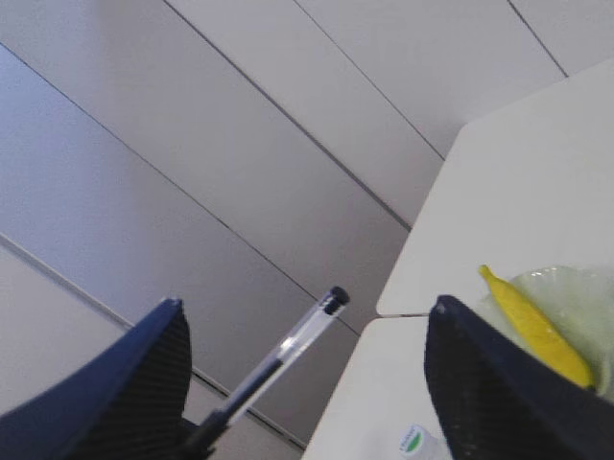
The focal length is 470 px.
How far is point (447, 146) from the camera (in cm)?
140.7
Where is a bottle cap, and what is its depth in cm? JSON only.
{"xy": [412, 443], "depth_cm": 44.4}
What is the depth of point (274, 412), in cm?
140.0
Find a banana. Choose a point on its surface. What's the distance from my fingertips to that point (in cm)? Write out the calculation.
Where the fingertips would meet: pixel (304, 310), depth ≈ 12.1 cm
Banana: pixel (531, 321), depth ≈ 62.0 cm
Ahead = object depth - fingertip depth = 62.0 - 12.1 = 49.9 cm
Right of the fingertips ≈ 29.2 cm
Down from the fingertips ≈ 11.8 cm
Straight-line distance = √(ahead² + right² + down²) = √(49.9² + 29.2² + 11.8²) = 59.0 cm
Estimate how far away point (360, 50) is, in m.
1.29
